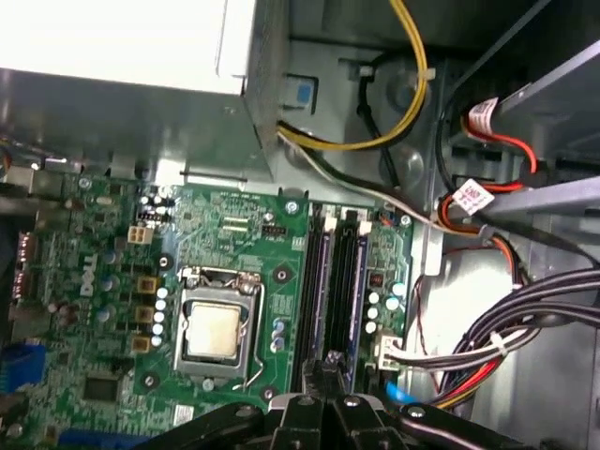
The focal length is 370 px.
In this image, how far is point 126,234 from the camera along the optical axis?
0.771 feet

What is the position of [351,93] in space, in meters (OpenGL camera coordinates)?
(0.035, 0.093, -0.251)

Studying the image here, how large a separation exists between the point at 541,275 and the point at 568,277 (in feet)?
0.06

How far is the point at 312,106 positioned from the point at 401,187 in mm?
81

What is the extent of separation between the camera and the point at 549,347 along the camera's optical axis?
0.26 m

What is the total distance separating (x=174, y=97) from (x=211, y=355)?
0.560 ft

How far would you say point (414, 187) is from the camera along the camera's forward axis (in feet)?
0.81

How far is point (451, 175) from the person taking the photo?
9.64 inches

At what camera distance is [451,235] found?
0.25 metres

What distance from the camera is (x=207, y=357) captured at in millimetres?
229

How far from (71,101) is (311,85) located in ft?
0.55

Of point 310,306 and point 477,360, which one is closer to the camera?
point 477,360

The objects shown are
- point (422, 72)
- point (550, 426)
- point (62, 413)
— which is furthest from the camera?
point (550, 426)

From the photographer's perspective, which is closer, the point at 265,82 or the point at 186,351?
the point at 265,82

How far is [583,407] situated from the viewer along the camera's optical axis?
255 mm

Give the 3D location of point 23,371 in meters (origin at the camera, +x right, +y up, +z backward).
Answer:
(-0.161, -0.083, -0.215)

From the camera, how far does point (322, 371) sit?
0.14 meters
